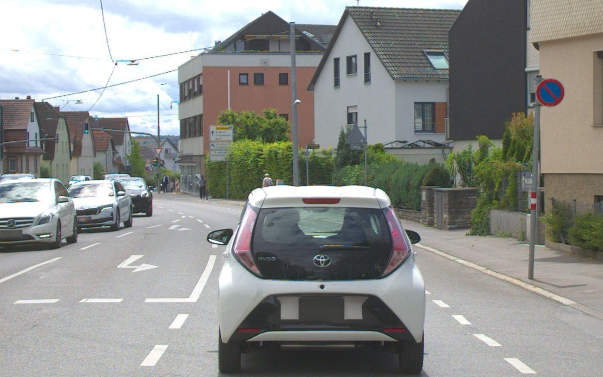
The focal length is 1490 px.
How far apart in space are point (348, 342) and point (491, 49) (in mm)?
46094

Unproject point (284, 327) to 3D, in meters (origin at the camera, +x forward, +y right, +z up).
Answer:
(10.82, -0.12, -1.00)

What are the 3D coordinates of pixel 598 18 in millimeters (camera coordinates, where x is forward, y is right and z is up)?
(27289, 5452, 3097)

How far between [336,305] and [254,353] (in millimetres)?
773

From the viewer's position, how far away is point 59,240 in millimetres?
32158

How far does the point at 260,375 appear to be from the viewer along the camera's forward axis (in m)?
11.3

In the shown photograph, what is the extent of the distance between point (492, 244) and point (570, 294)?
13426 mm

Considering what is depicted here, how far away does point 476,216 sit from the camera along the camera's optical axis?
1624 inches

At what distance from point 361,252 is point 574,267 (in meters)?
14.0

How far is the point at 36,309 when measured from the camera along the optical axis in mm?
16961

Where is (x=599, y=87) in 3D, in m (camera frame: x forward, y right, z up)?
(27.48, 5.52, 1.85)

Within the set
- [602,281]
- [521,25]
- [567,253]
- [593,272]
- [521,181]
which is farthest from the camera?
[521,25]

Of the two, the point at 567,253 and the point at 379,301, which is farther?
the point at 567,253

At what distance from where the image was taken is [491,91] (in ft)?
184

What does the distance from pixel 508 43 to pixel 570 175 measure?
87.9 feet

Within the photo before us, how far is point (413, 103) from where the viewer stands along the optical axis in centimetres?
7932

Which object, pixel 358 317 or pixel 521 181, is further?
pixel 521 181

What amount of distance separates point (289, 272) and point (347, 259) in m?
0.44

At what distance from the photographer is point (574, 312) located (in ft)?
56.8

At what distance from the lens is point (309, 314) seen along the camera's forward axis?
1089 centimetres

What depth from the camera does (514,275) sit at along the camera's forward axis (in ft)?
76.9

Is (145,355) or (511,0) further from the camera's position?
(511,0)

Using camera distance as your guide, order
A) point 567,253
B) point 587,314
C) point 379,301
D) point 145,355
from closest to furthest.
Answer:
point 379,301
point 145,355
point 587,314
point 567,253
